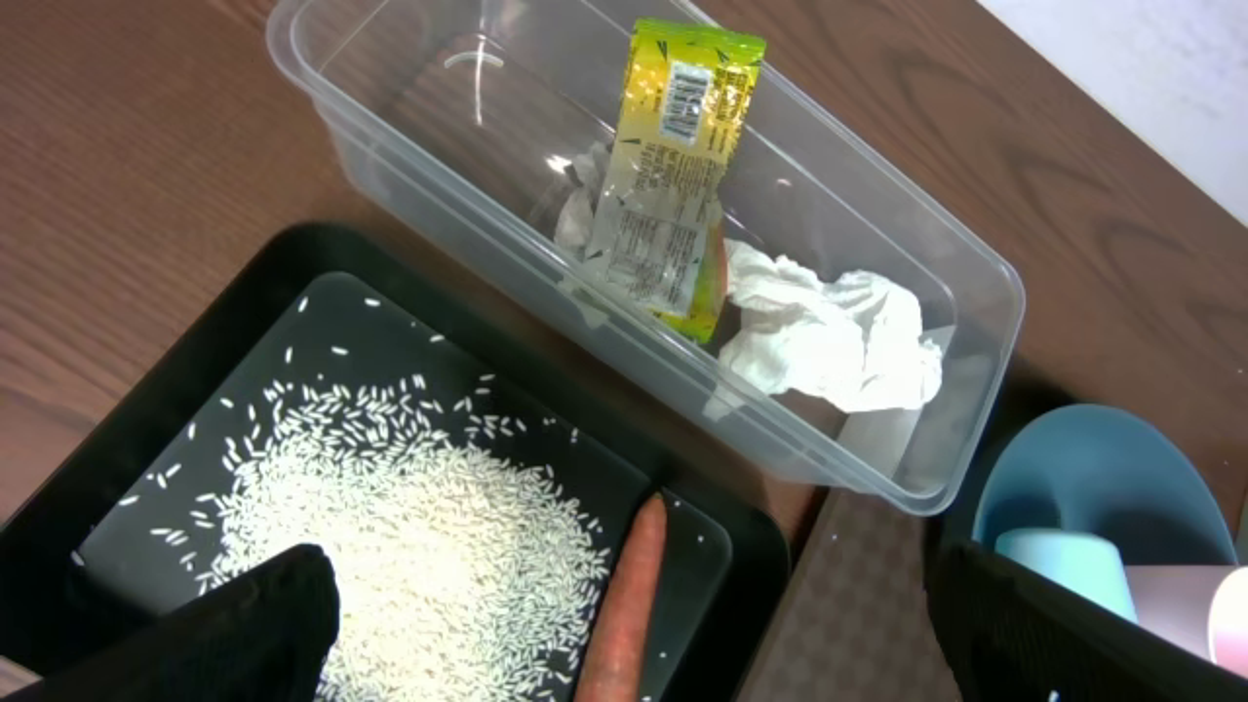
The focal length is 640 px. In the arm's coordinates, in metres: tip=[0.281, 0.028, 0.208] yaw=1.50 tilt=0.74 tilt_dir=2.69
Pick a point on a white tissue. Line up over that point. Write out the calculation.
White tissue: at (825, 342)
Spot straight below the gripper: (477, 516)
Error right in the image: about 0.153 m
Error up in the image: about 0.083 m
Image right, in the arm's axes = (cos(yaw), sin(yaw)) = (cos(1.50), sin(1.50)) = (0.071, 0.997)
Image up, in the arm's axes = (-sin(yaw), cos(yaw)) = (-0.997, 0.071)
Move = error right * image right + error up * image up = 0.153 * (0.071, 0.997) + 0.083 * (-0.997, 0.071) = (-0.072, 0.158) m
Goal = tip + move = (0.281, 0.028) + (-0.072, 0.158) = (0.209, 0.186) m
Distance to move = sqrt((-0.072)^2 + 0.158^2) = 0.174 m
Lined up before the move (within 0.02 m)? 0.174 >= 0.02, so no
